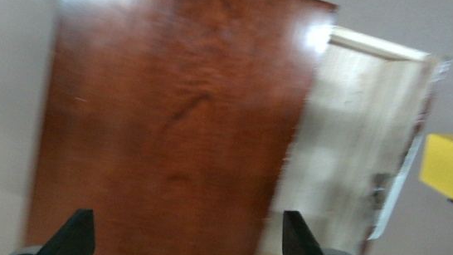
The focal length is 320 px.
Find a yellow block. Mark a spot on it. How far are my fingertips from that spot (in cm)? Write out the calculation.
Where the fingertips would meet: at (188, 227), depth: about 16.4 cm
Yellow block: at (446, 168), depth: about 24.8 cm
Forward = object depth - fingertip depth = 24.8 - 16.4 = 8.4 cm
Right of the fingertips: about 19.6 cm
Down from the fingertips: about -1.4 cm
Distance = sqrt(forward^2 + right^2 + down^2) = sqrt(8.4^2 + 19.6^2 + (-1.4)^2) = 21.4 cm
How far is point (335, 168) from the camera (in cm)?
44.0
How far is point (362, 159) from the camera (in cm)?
41.3
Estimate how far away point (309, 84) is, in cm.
31.9
